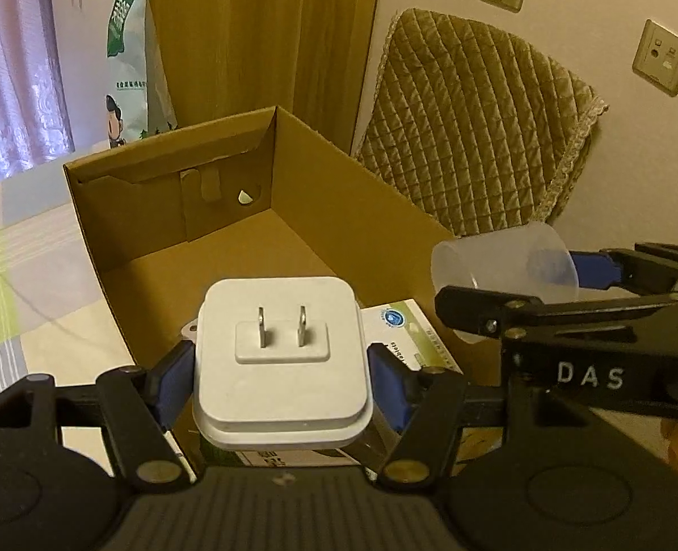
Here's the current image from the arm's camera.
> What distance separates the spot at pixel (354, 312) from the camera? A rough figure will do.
15 centimetres
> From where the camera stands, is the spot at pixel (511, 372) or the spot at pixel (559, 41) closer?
the spot at pixel (511, 372)
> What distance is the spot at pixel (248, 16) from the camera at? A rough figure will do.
57 centimetres
